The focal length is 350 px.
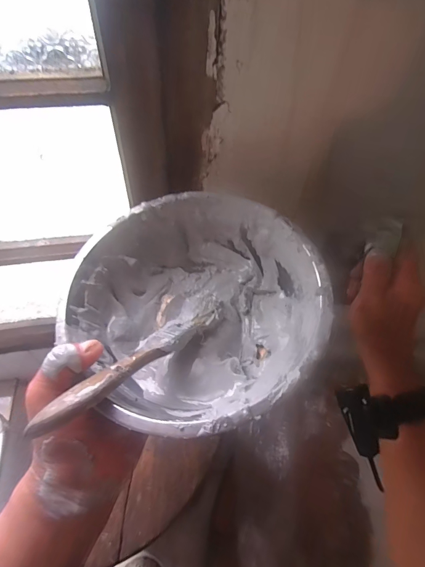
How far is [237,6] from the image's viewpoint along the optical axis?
0.257 metres

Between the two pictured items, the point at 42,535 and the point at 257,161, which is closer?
the point at 42,535

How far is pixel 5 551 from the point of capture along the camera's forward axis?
21.9 centimetres

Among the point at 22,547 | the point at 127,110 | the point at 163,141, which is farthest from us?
the point at 163,141

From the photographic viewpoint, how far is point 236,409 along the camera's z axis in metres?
0.224

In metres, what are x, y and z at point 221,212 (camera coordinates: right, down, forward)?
(0.009, -0.069, 0.334)

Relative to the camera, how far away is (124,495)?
33.3 cm

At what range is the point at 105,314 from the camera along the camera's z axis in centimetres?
30.8

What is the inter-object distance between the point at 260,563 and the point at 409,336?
1.480 ft

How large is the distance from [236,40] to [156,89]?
0.258 ft

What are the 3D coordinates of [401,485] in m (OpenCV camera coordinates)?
(0.161, 0.172, 0.308)

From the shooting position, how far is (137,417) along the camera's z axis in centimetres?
22.4

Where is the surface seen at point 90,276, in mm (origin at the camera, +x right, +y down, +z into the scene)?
(-105, -7, 300)

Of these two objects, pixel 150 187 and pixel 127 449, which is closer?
pixel 127 449

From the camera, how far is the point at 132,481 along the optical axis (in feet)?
1.111

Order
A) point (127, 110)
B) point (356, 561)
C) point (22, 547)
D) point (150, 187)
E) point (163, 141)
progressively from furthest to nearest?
point (356, 561), point (150, 187), point (163, 141), point (127, 110), point (22, 547)

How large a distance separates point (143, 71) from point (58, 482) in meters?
0.315

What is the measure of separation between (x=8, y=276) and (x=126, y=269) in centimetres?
31.9

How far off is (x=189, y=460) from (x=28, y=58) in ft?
1.281

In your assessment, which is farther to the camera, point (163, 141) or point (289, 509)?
point (289, 509)

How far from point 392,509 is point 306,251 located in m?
0.235

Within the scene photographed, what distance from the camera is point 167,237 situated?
33.9 cm

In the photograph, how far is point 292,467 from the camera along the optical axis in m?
0.619
